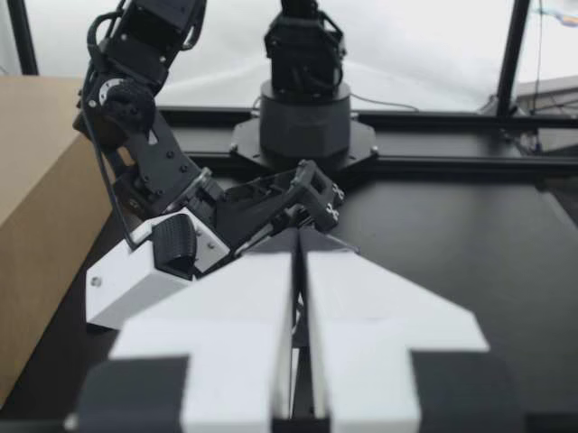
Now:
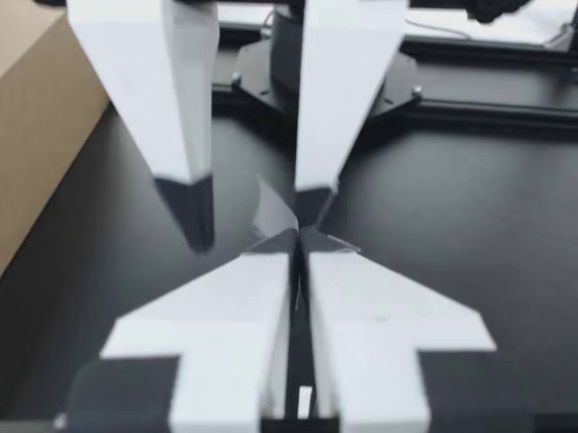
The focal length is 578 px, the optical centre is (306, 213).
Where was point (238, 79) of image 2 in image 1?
[235, 147]
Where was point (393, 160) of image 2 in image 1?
[358, 200]
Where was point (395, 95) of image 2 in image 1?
[357, 153]
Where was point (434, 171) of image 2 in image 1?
[390, 207]
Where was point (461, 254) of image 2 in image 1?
[411, 261]
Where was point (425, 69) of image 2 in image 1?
[381, 135]
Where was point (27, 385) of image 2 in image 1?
[96, 356]
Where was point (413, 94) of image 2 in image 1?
[371, 151]
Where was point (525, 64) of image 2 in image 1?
[463, 127]
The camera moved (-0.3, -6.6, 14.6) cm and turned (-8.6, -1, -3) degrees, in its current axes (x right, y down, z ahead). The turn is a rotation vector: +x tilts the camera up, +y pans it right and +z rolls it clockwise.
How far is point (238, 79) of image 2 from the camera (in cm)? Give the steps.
Same point in image 1: (235, 147)
Lens distortion: small
Without the rotation = (235, 147) rotated by (8.6, 1, 3) degrees = (249, 54)
Shift in y = 54 - 79 = -25 px
Pixels from centre = 54 - 213 = -159 px
Depth = (focal length · move down - pixels from centre · move ahead) / shift = (578 · (-6.6) - (-159) · 14.6) / (-25) = (-3814.8 - (-2321.4)) / (-25) = -1493.4 / (-25) = 59.7 cm
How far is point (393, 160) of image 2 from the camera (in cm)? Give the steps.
Same point in image 1: (358, 200)
Lens distortion: small
Without the rotation = (358, 200) rotated by (8.6, 1, 3) degrees = (372, 115)
Shift in y = 115 - 160 = -45 px
Pixels from centre = 115 - 213 = -98 px
Depth = (focal length · move down - pixels from centre · move ahead) / shift = (578 · (-6.6) - (-98) · 14.6) / (-45) = (-3814.8 - (-1430.8)) / (-45) = -2384 / (-45) = 53.0 cm
